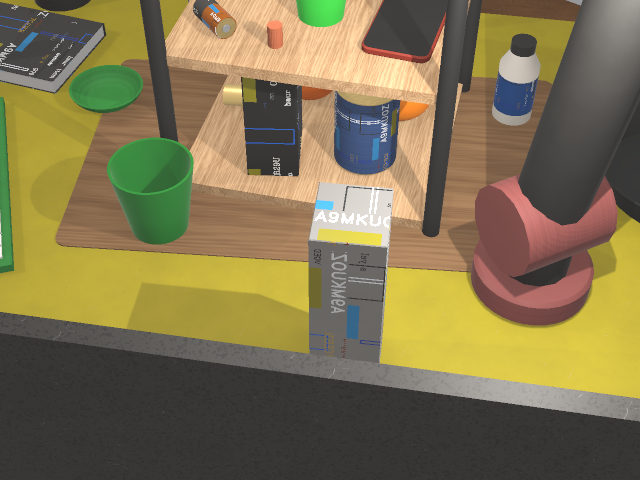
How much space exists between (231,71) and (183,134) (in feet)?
0.753

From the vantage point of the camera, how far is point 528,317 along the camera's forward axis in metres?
0.992

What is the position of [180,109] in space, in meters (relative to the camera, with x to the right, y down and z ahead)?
(-0.178, -0.167, 1.250)

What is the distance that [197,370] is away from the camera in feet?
2.426

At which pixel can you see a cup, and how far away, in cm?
(151, 175), 109.8 cm

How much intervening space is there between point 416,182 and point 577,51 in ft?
1.238

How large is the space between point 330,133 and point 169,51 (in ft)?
0.844

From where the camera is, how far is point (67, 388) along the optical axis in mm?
788

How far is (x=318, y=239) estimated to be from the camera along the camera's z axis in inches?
31.41

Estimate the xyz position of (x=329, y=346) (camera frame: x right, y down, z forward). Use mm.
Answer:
(9, 98, 895)

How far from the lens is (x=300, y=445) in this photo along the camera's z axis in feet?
2.594

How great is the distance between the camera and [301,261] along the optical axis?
1068 mm

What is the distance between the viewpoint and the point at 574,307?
0.996 metres

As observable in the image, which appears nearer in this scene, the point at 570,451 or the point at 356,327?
the point at 570,451

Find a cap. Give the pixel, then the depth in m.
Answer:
[275,34], 1.004 m

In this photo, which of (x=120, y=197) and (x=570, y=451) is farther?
(x=120, y=197)

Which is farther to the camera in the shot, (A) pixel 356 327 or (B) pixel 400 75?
(B) pixel 400 75

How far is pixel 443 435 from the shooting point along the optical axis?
74.6cm

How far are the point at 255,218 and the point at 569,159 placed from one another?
392 mm
